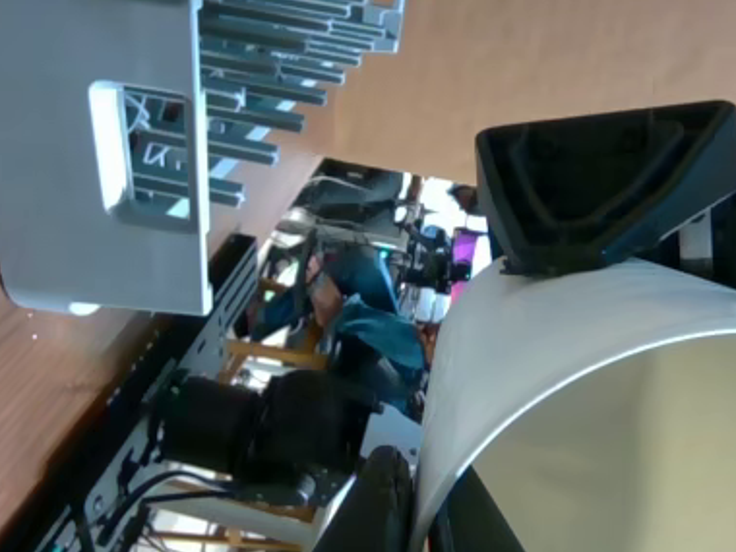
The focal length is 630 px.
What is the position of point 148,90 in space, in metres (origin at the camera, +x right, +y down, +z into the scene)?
(-0.084, -0.071, 0.244)

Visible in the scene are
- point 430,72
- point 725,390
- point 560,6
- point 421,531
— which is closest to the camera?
point 421,531

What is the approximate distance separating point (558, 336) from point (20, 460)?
1.163 ft

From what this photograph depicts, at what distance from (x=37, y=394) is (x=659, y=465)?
1.081 ft

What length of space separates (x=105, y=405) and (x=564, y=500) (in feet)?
1.199

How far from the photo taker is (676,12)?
751 millimetres

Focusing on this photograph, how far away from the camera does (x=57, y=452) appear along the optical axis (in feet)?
1.275

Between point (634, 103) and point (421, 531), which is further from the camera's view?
point (634, 103)

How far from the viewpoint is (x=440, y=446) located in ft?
0.276

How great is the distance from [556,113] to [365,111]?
0.269 metres

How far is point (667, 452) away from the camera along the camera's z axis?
5.30 inches

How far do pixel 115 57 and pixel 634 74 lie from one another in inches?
28.92

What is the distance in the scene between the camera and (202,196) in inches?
10.55

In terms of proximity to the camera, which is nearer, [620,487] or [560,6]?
[620,487]

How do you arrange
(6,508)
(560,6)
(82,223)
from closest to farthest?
(82,223), (6,508), (560,6)

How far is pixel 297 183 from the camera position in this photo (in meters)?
0.783

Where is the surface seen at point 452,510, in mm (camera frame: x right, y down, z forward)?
(10, 27, 72)

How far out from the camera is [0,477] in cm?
34.1

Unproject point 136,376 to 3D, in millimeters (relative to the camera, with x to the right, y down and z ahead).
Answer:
(-158, 69, 446)

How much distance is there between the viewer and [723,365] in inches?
4.82

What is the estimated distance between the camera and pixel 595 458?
0.460ft

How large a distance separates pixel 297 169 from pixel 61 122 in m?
0.521

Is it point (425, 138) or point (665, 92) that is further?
point (425, 138)
